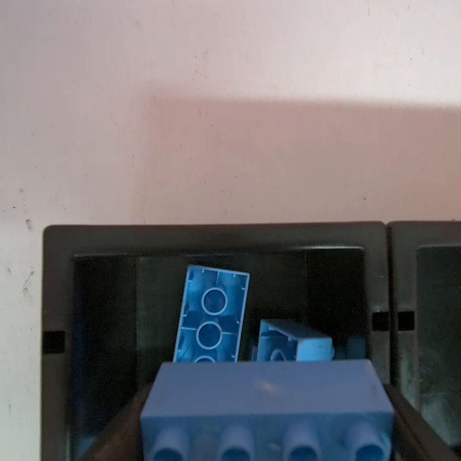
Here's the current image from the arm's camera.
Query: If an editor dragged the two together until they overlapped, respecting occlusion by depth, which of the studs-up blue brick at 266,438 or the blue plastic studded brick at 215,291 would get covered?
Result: The blue plastic studded brick
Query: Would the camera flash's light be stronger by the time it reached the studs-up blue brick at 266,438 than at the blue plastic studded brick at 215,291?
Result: Yes
